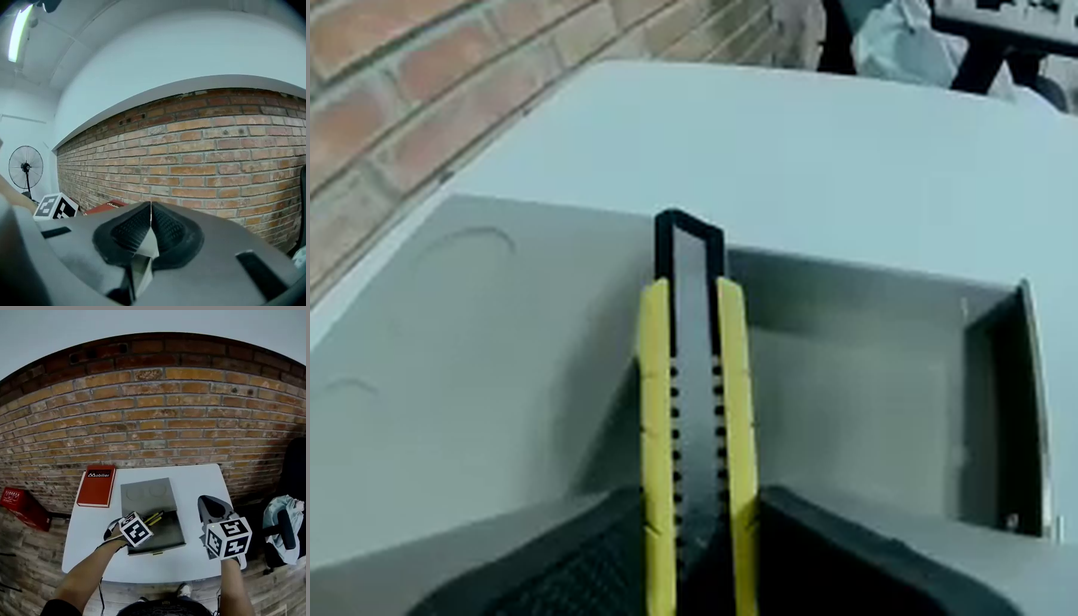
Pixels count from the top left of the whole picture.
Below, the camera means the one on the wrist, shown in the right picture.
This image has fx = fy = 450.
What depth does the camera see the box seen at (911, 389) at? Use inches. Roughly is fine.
Maybe 8in.
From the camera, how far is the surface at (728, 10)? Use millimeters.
The surface at (728, 10) sits about 733mm away.
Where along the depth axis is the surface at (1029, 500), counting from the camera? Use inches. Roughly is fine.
Looks like 5in.
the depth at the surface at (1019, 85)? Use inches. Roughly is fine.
The camera is 31in from the surface at (1019, 85).
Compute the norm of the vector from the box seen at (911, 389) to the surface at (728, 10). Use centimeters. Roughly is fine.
Straight line: 80cm.
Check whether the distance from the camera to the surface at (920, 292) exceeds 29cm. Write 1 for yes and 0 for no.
0
